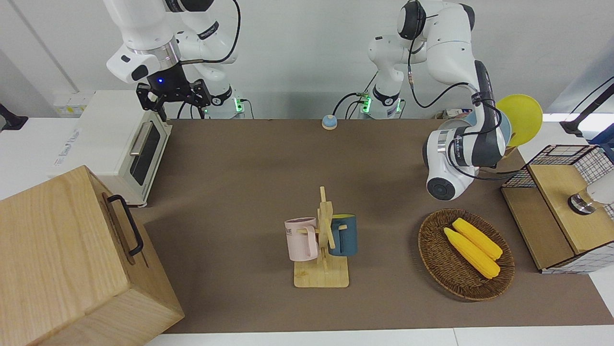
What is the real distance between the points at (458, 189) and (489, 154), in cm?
11.0
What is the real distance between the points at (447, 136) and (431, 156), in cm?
6.1
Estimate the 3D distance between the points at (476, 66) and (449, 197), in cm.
32.8
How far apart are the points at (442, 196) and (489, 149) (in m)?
0.16
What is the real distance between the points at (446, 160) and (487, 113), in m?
0.14
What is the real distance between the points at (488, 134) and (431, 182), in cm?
16.8
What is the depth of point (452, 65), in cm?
73.5
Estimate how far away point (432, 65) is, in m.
0.77
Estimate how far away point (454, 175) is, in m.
0.74
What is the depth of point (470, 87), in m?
0.72
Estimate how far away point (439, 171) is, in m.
0.74
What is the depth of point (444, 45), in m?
0.74
